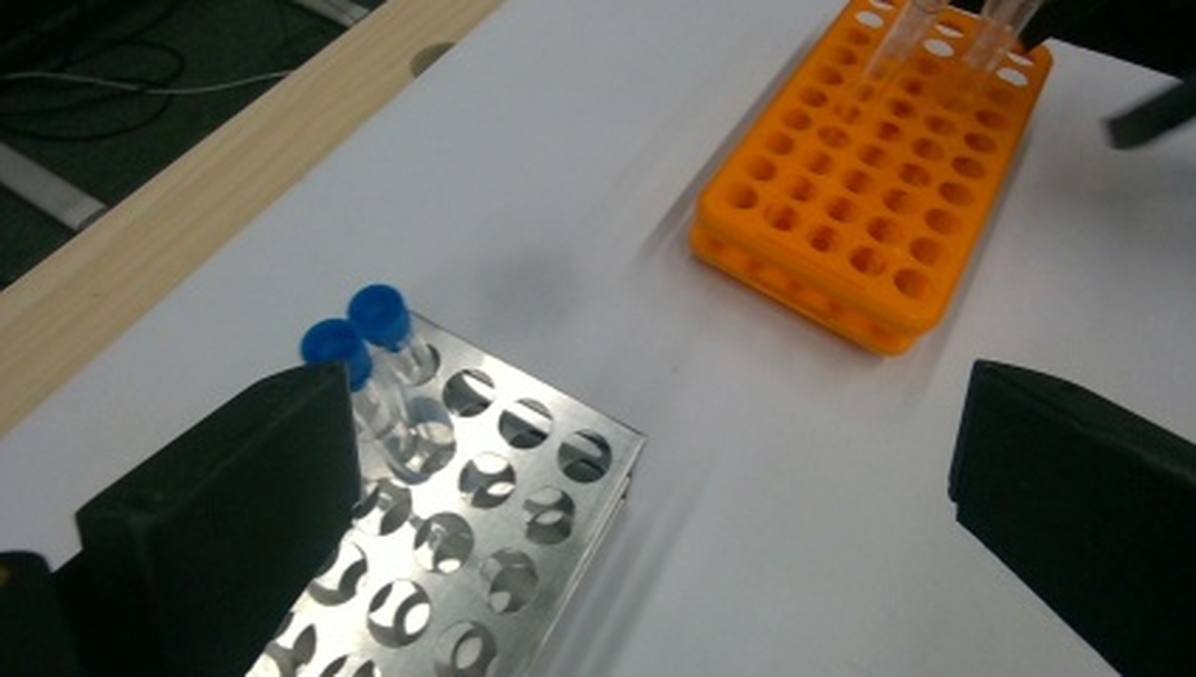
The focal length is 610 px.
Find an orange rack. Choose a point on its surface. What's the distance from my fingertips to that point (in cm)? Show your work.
Where the fingertips would meet: at (650, 379), depth ~ 11.4 cm
Orange rack: at (850, 198), depth ~ 30.3 cm
Forward = object depth - fingertip depth = 30.3 - 11.4 = 18.9 cm
Right of the fingertips ~ 11.5 cm
Down from the fingertips ~ -7.7 cm
Straight-line distance = sqrt(forward**2 + right**2 + down**2) = sqrt(18.9**2 + 11.5**2 + (-7.7)**2) = 23.4 cm
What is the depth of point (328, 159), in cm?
36.7
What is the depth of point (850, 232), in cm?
29.2
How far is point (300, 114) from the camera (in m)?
0.41
